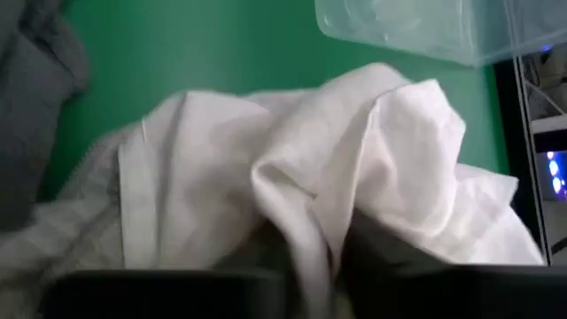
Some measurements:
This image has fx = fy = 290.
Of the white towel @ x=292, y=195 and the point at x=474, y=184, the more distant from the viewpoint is the point at x=474, y=184.
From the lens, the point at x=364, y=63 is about 0.215 metres away.
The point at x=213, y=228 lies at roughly 0.103 metres from the camera.
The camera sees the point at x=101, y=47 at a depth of 0.131 metres.
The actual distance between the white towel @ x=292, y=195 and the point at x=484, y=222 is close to 0.083 metres.
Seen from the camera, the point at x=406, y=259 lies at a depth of 0.062 metres.
